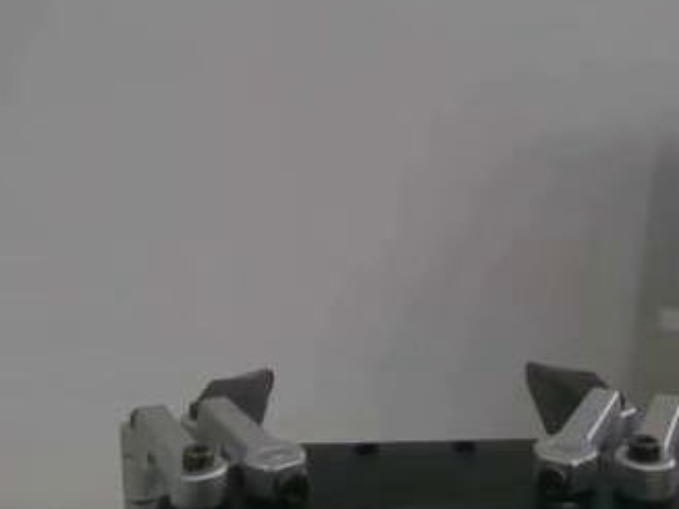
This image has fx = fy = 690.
farther one between the point at (509, 221) and the point at (50, 48): The point at (509, 221)
measured depth of the point at (117, 3): 550 mm
the point at (117, 3) → the point at (254, 439) length: 482 mm
the point at (254, 439) z distance from camera: 164 mm
the point at (243, 447) depth: 159 mm
